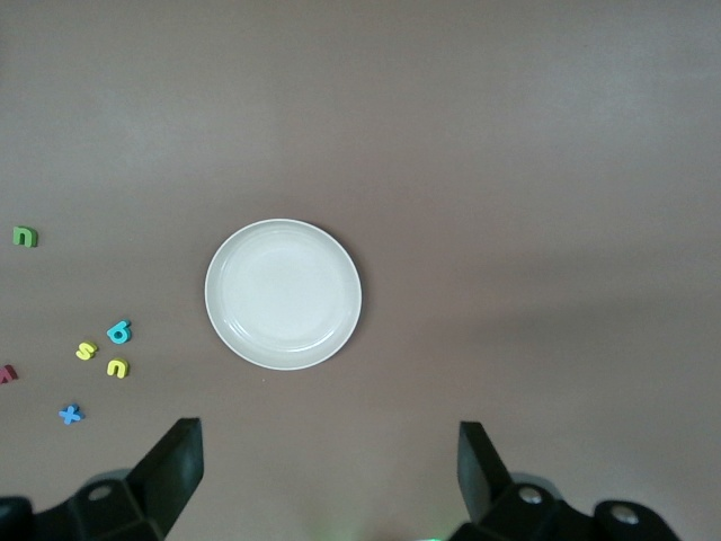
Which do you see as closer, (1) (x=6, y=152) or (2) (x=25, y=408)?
(1) (x=6, y=152)

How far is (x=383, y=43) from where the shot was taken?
0.510 meters

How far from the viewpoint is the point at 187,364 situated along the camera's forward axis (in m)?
0.598

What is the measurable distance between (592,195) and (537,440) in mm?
346

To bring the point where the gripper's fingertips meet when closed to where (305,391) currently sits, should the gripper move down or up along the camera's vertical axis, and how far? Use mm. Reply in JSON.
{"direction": "down", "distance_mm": 106}

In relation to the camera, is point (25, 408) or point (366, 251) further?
point (25, 408)

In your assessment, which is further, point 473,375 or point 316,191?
point 473,375

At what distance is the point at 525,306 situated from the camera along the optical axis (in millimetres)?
576

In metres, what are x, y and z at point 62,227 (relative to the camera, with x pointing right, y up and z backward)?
(-0.389, 0.058, -0.558)

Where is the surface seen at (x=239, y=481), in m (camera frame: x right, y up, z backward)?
(-0.182, -0.308, -0.637)

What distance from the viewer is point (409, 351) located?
59.1cm

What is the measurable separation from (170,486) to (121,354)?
549 millimetres

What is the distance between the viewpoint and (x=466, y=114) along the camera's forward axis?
1.726 ft

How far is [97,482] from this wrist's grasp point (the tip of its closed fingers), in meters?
0.079

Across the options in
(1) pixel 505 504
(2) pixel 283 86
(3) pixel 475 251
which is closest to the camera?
(1) pixel 505 504

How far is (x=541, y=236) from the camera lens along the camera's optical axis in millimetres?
557

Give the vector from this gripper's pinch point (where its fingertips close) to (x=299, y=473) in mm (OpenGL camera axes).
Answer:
(-83, -234, -469)

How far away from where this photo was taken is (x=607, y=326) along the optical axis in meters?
0.582

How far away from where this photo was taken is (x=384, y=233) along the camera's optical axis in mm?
557

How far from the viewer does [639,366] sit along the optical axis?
593 millimetres

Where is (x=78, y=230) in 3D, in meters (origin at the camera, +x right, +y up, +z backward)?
(-0.369, 0.054, -0.559)

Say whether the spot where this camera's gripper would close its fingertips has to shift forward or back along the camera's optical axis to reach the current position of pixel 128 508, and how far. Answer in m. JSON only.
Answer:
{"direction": "back", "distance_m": 0.060}

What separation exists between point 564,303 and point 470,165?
0.224 meters

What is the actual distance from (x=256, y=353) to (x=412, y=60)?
417 millimetres

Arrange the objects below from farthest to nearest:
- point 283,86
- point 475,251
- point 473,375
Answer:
1. point 473,375
2. point 475,251
3. point 283,86

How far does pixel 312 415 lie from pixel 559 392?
0.346 m

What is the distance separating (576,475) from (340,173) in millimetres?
545
